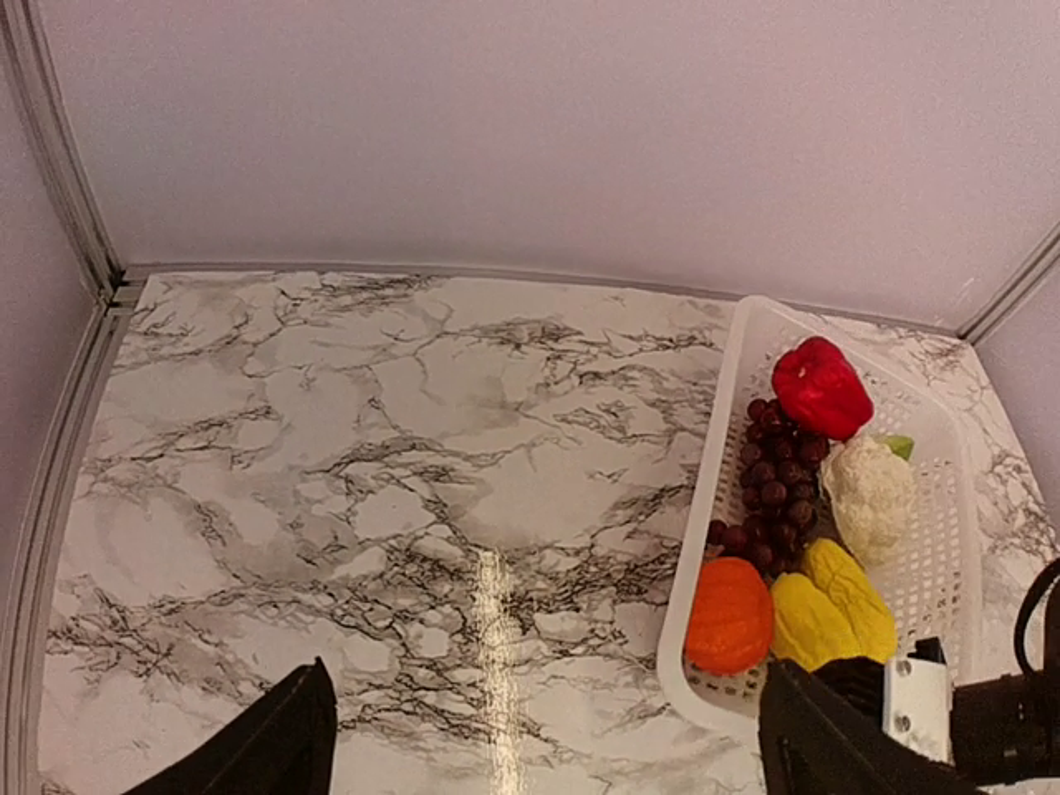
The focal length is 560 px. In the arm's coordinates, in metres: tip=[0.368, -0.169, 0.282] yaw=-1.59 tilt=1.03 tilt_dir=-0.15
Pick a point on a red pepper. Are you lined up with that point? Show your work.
Red pepper: pixel (822, 396)
Going straight down, the gripper lands at: (455, 725)
Error right in the picture ≈ 0.265 m
Error up in the picture ≈ 0.225 m
Picture right, in the arm's axes = (cos(yaw), sin(yaw)) = (cos(-1.59), sin(-1.59)) = (-0.019, -1.000)
Picture up, in the arm's axes = (-sin(yaw), cos(yaw)) = (1.000, -0.019)
Move = error right × picture right + error up × picture up = 0.265 × (-0.019, -1.000) + 0.225 × (1.000, -0.019) = (0.220, -0.269) m
New position = tip + move = (0.368, -0.169) + (0.220, -0.269) = (0.588, -0.438) m
Distance to move = √(0.220² + (-0.269)²) = 0.348 m
Lined up (within 0.02 m)? 0.348 ≥ 0.02, so no
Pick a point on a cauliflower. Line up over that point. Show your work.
Cauliflower: pixel (867, 479)
Going straight down, the gripper lands at: (455, 725)
Error right in the picture ≈ 0.317 m
Error up in the picture ≈ 0.168 m
Picture right, in the arm's axes = (cos(yaw), sin(yaw)) = (cos(-1.59), sin(-1.59)) = (-0.019, -1.000)
Picture up, in the arm's axes = (-sin(yaw), cos(yaw)) = (1.000, -0.019)
Move = error right × picture right + error up × picture up = 0.317 × (-0.019, -1.000) + 0.168 × (1.000, -0.019) = (0.162, -0.320) m
New position = tip + move = (0.368, -0.169) + (0.162, -0.320) = (0.530, -0.489) m
Distance to move = √(0.162² + (-0.320)²) = 0.359 m
Lined up to begin with (within 0.02 m)? 0.359 ≥ 0.02, so no
